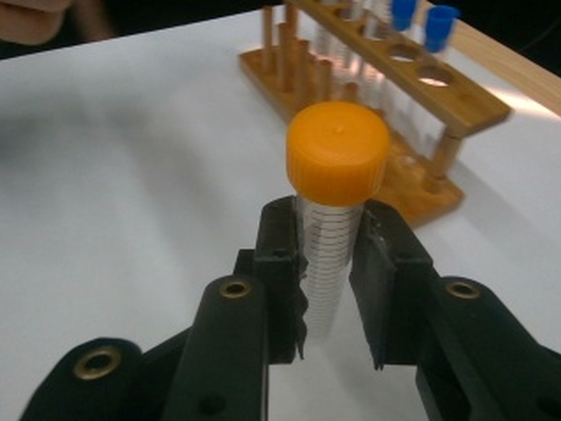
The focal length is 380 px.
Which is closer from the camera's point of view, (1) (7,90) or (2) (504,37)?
(1) (7,90)

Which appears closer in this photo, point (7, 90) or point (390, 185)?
point (390, 185)

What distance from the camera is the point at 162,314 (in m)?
0.219

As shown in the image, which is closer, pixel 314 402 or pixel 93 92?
pixel 314 402

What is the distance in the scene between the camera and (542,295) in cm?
22.7

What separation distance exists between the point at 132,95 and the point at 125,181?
111mm

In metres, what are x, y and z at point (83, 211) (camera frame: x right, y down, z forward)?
(-0.137, 0.001, 0.266)

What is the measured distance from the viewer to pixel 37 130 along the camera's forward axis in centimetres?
32.1

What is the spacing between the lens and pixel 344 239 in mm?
83

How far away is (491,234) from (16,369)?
0.294 m

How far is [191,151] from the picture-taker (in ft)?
1.002

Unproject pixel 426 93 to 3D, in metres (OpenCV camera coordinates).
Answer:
(0.083, -0.066, 0.214)

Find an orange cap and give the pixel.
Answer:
[337, 151]

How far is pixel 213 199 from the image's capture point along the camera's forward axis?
275 millimetres

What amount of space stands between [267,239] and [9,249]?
23.8 centimetres

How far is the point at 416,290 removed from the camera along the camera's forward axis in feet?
0.244

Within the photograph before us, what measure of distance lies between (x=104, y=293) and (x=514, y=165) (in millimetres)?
311

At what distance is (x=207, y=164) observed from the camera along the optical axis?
0.297 metres
